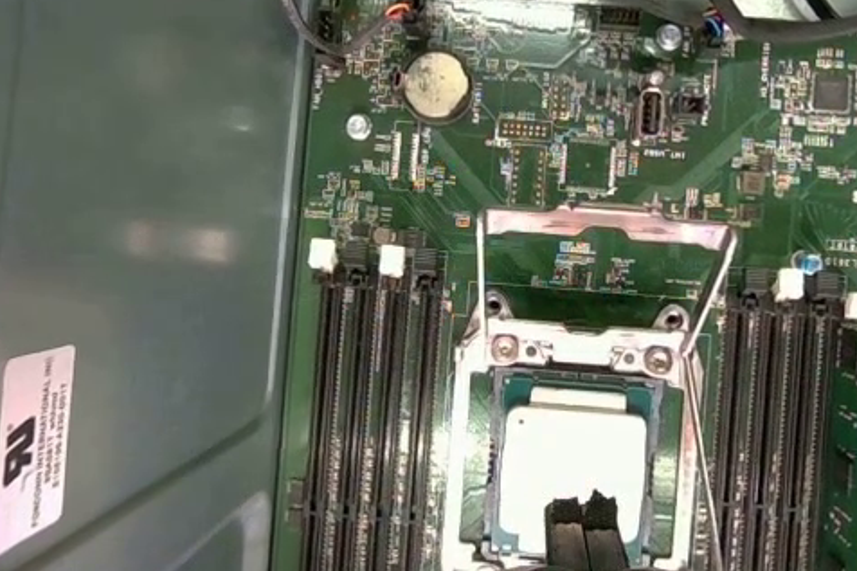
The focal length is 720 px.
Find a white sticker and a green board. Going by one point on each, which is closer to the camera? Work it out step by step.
White sticker: at (36, 379), depth: about 11.2 cm
Green board: at (776, 146), depth: about 22.2 cm
Compare the depths: 11.2 < 22.2
Closer to the camera: white sticker
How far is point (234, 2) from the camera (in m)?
0.174
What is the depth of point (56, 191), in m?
0.113
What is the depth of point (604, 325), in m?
0.218
